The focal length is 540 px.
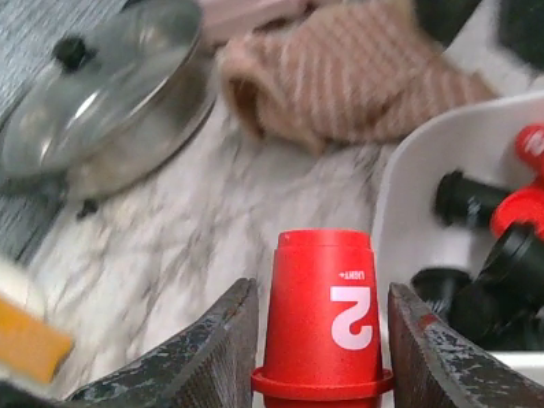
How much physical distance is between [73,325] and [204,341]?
1.365 feet

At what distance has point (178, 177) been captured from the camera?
54.1 cm

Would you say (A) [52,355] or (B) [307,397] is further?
(A) [52,355]

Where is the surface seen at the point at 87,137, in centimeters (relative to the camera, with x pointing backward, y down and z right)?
(-65.3, -7.6, -21.2)

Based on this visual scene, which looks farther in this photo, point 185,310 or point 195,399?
point 185,310

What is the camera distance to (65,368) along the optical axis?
44.6cm

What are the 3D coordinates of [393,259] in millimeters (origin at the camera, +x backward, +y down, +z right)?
(-292, 31, 68)

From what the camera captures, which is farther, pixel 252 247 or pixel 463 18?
pixel 252 247

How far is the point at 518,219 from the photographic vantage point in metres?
0.269

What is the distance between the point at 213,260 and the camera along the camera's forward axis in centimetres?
43.8

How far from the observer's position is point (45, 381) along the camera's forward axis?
0.437 meters

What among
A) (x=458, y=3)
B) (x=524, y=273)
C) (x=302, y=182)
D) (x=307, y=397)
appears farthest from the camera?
(x=302, y=182)

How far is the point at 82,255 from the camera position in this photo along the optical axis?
0.539 meters

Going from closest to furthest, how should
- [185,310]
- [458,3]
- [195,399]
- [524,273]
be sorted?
[195,399] < [458,3] < [524,273] < [185,310]

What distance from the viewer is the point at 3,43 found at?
66.6 centimetres

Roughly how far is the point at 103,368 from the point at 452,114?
0.317 m

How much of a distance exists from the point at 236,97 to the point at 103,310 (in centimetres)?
21.2

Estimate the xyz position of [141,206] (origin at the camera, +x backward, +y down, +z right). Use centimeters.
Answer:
(-54.1, 0.3, -12.5)

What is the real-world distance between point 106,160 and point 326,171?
214mm

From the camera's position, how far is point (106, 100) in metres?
0.666

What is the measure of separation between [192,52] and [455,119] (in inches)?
11.90

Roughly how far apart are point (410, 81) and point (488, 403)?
0.374 metres

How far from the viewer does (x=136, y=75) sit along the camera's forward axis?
0.671 m
